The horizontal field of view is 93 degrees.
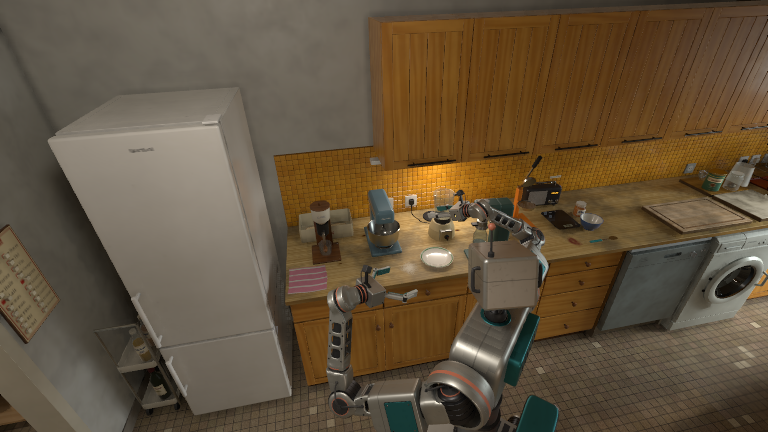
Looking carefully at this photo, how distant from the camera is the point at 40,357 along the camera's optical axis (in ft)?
5.452

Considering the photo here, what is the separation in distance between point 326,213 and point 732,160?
3.380 metres

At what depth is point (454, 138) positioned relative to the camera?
203.4 centimetres

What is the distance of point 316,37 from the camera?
1.955m

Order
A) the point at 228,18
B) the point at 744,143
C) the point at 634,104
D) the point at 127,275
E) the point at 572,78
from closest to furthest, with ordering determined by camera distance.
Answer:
the point at 127,275
the point at 228,18
the point at 572,78
the point at 634,104
the point at 744,143

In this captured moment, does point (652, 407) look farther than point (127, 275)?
Yes

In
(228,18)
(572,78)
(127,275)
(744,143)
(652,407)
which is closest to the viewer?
(127,275)

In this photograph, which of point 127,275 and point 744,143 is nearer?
point 127,275

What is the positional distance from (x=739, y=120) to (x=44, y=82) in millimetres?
4021

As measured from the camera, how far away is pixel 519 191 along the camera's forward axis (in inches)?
94.67

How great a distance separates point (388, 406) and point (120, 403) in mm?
1996

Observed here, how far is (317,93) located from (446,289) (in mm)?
1366

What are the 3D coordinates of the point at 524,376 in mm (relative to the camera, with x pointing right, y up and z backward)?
(962, -1099, -2515)

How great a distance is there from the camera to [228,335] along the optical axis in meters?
2.005

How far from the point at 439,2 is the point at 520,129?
823mm

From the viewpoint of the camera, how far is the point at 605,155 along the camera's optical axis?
2746mm

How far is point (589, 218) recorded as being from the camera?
2438 mm

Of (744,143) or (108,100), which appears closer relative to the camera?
(108,100)

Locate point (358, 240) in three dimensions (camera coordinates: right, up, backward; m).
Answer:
(-0.164, -0.158, -2.364)

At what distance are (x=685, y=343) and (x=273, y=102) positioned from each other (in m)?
3.320

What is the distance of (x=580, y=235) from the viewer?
2.351 metres

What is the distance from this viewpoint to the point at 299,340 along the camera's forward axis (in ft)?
7.068

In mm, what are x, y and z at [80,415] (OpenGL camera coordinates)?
(-1538, -1011, -1861)
